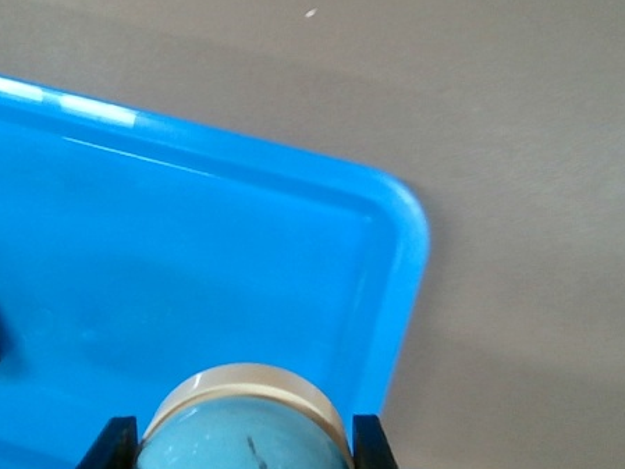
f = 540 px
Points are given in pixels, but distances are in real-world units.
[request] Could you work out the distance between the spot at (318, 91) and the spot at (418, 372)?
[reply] 6.3 inches
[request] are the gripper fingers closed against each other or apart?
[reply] They're apart, with a round object between them.
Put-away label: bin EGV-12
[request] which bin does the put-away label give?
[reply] EGV-12
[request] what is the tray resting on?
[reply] It's resting on a plain grey-brown surface.
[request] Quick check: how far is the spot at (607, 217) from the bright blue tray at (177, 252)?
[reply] 8.8 inches
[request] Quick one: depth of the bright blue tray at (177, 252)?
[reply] 11.5 inches
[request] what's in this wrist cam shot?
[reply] A shiny blue tray with a rounded corner sits on a grey-brown surface, with a light teal, cream-rimmed round object between two black gripper fingers at the bottom edge.
